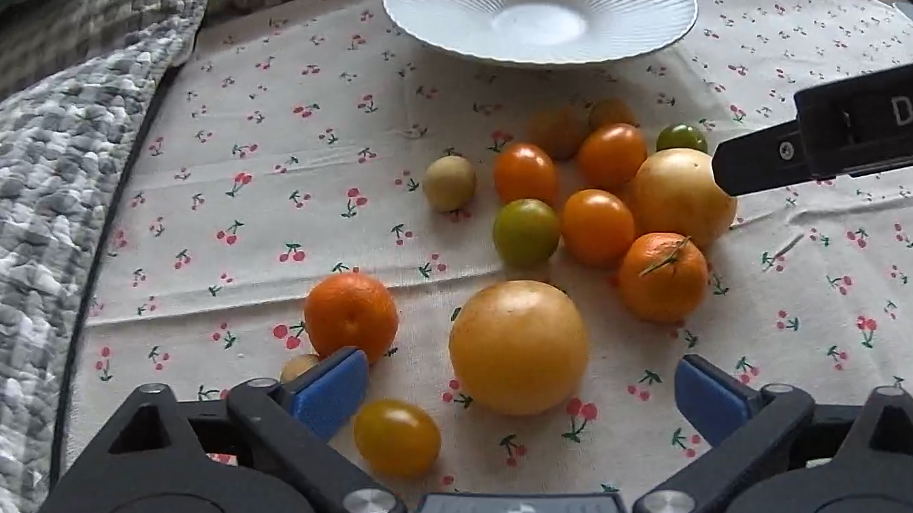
If the robot clears objects from left to right in the image, which does it pick first, the tangerine seen at (350,308) or the large yellow fruit seen at (519,349)? the tangerine
Does the tangerine seen at (350,308) sit sideways between the large yellow fruit seen at (519,349) and the image's right edge? no
